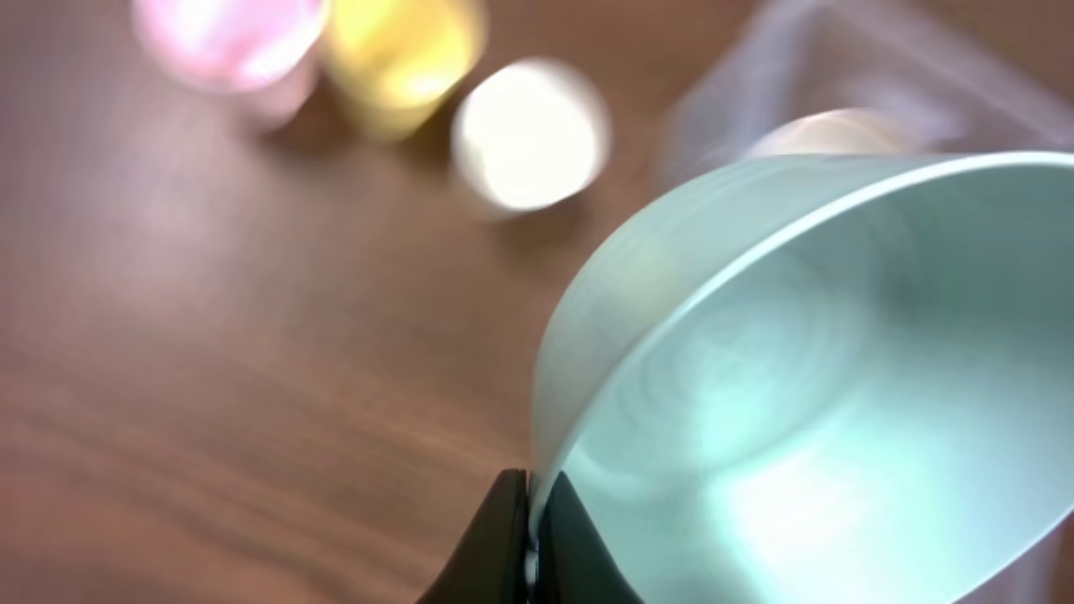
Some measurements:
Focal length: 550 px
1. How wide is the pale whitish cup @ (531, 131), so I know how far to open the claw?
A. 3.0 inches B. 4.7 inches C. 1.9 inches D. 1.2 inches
A. 3.0 inches
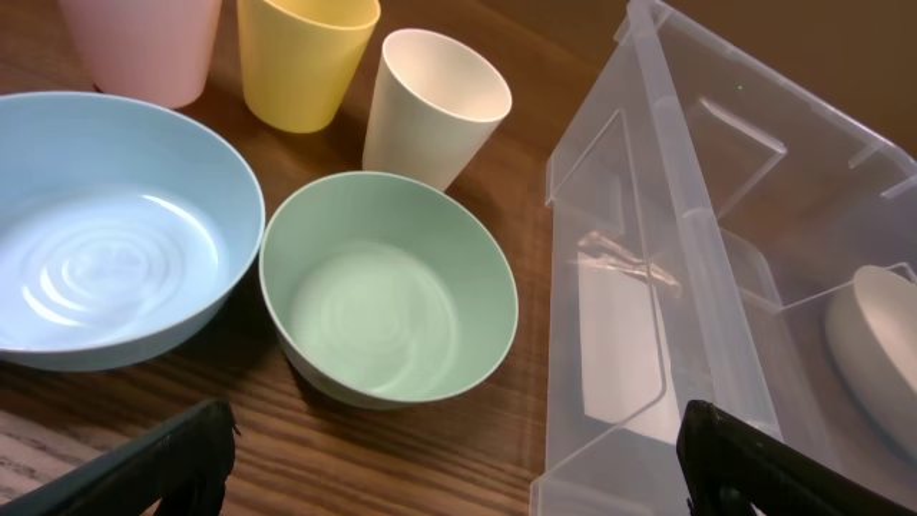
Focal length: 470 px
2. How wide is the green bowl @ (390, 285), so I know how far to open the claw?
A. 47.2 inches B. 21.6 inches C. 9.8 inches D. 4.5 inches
D. 4.5 inches
